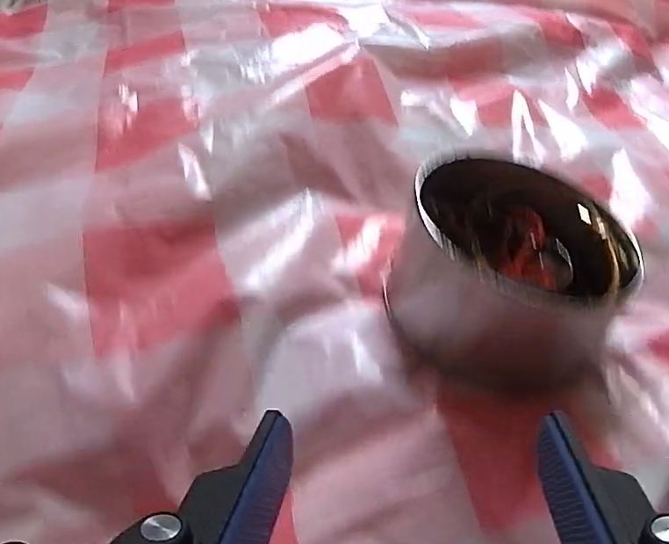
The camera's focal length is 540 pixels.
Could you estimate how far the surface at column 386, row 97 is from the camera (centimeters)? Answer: About 30.1 centimeters.
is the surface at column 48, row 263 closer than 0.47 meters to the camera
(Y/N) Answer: Y.
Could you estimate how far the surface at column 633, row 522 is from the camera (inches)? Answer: Close to 2.9 inches.
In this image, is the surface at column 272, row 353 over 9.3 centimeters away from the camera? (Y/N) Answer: Y.
